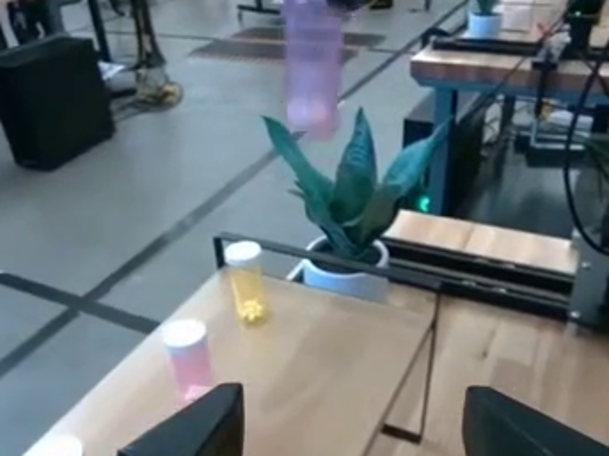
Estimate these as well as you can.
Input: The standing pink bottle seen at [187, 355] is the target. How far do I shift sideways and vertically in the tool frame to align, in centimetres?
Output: In the end effector's frame, pointing the fingers straight at the standing pink bottle seen at [187, 355] calls for a shift of 8.9 cm to the left and 9.2 cm down.
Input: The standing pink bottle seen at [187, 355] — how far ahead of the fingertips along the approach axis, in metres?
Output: Approximately 0.232 m.
